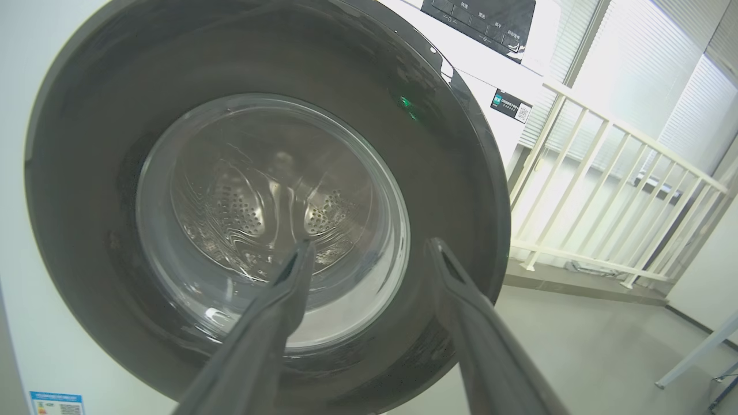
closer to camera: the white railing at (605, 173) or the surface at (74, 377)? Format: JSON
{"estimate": "surface at (74, 377)"}
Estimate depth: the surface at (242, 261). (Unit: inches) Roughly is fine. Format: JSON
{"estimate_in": 16}
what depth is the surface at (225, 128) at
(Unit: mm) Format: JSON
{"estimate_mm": 306}
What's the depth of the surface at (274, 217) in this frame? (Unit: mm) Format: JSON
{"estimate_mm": 383}
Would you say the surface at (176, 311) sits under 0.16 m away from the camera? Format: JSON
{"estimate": false}
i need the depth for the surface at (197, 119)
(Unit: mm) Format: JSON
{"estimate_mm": 284}
